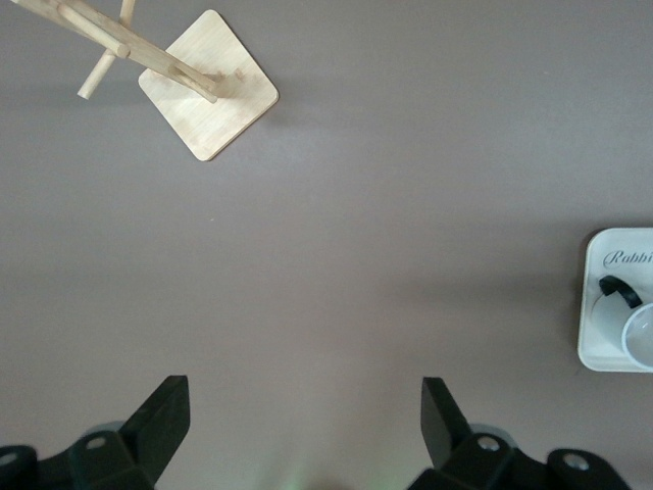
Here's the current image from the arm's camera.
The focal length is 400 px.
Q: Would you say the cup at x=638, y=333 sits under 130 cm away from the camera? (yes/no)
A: yes
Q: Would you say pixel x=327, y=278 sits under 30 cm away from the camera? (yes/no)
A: no
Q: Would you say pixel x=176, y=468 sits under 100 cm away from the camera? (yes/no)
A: yes
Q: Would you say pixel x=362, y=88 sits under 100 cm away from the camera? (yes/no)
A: yes
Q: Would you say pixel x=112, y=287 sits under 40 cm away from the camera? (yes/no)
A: no
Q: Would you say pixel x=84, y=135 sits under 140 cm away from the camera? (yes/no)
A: yes
